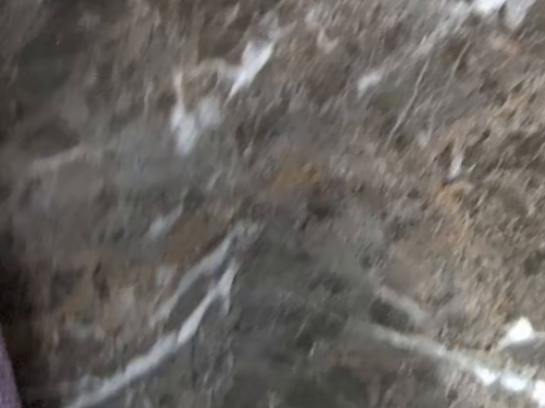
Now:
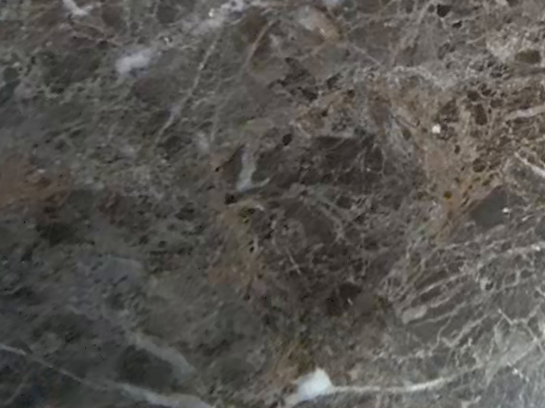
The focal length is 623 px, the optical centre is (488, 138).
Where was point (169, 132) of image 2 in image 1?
[398, 132]
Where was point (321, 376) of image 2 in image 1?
[524, 323]
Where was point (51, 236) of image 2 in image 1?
[318, 213]
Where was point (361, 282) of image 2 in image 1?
out of view
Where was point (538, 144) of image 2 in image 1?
out of view
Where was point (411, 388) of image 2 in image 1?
out of view
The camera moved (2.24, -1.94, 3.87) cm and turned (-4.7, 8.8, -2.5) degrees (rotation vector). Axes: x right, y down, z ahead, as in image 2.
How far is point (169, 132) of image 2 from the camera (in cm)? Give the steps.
Same point in image 1: (398, 132)
Lens distortion: small
With the camera's turn undone = (398, 132) rotated by (4.7, -8.8, 2.5) degrees = (298, 73)
Shift in x = 298 - 169 = 129 px
Pixels from centre = 298 - 488 = -190 px
Depth = (focal length × move right - pixels from centre × move ahead) / shift = (623 × 2.24 - (-190) × 3.87) / 129 = (1395.52 - (-735.3)) / 129 = 2130.82 / 129 = 16.5 cm
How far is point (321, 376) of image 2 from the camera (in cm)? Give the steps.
Same point in image 1: (524, 323)
Lens distortion: small, but non-square pixels can throw off triangulation
Estimated depth ≈ 16.3 cm
